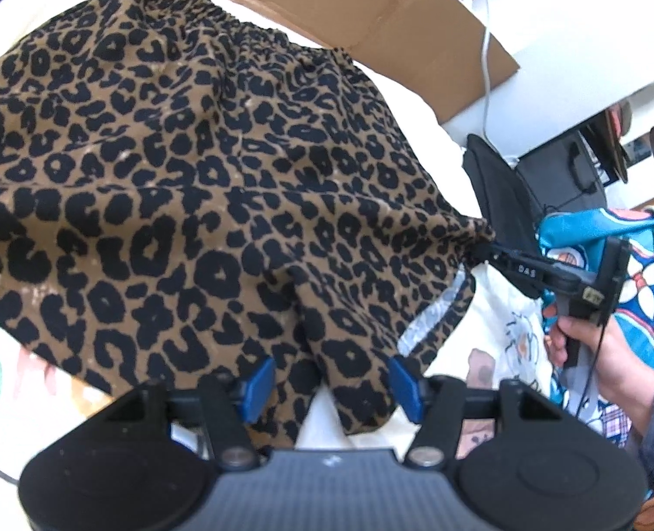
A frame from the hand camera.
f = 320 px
Say which is more distant from the camera: the spot at (279, 430) or the spot at (477, 39).
the spot at (477, 39)
Say which is more distant from the camera: the leopard-print garment @ (205, 197) or the spot at (429, 305).
the spot at (429, 305)
Say which is more distant from the camera: the spot at (170, 150) or the spot at (95, 400).
the spot at (170, 150)
Say which is more distant from the camera: the spot at (150, 107) or the spot at (547, 166).
the spot at (547, 166)
Calculate the distance from the leopard-print garment @ (205, 197) to the spot at (150, 107).
about 0.09 metres
